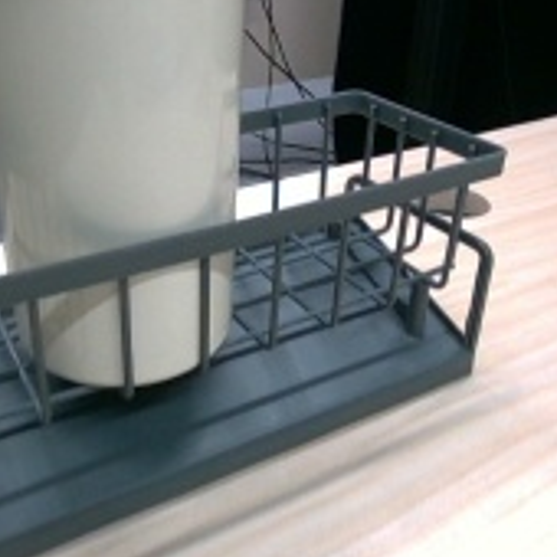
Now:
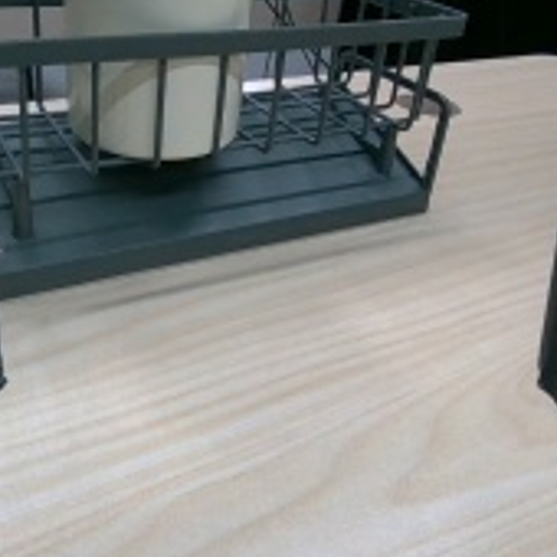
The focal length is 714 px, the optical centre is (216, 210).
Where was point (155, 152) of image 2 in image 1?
[125, 378]
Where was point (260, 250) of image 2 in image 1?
[272, 466]
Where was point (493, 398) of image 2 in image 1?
out of view
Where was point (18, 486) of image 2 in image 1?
out of view
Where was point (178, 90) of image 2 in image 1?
[147, 305]
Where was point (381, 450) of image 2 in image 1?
out of view
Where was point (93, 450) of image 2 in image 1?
out of view
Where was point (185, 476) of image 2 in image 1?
out of view
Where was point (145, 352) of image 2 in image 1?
out of view
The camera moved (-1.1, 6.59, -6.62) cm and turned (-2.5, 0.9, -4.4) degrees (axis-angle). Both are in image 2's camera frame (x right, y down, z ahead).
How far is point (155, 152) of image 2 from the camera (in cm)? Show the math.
Same point in image 1: (125, 378)
Lens distortion: small
Corrected for the turn = (125, 378) rotated by (2.5, -0.9, 4.4) degrees = (103, 338)
Parallax in y = 338 - 152 = 186 px
Pixels from centre = 338 - 210 = 128 px
Depth = (focal length * move down - pixels from centre * move ahead) / parallax = (714 * 6.59 - 128 * (-6.62)) / 186 = (4705.26 - (-847.36)) / 186 = 5552.62 / 186 = 29.9 cm
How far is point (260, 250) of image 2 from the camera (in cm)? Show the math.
Same point in image 1: (272, 466)
Lens distortion: small
Corrected for the turn = (272, 466) rotated by (2.5, -0.9, 4.4) degrees = (242, 434)
Parallax in y = 434 - 250 = 184 px
Pixels from centre = 434 - 210 = 224 px
Depth = (focal length * move down - pixels from centre * move ahead) / parallax = (714 * 6.59 - 224 * (-6.62)) / 184 = (4705.26 - (-1482.88)) / 184 = 6188.14 / 184 = 33.6 cm
